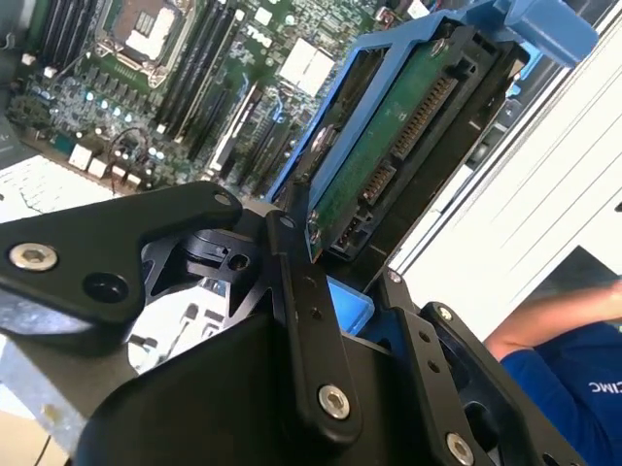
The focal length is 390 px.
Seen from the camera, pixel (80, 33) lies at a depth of 386 mm.
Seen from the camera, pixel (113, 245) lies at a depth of 77 mm.
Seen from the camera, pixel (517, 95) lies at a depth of 299 mm.
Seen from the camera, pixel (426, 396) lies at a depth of 78 mm.
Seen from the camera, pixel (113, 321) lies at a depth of 64 mm.
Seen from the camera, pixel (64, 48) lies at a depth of 391 mm.
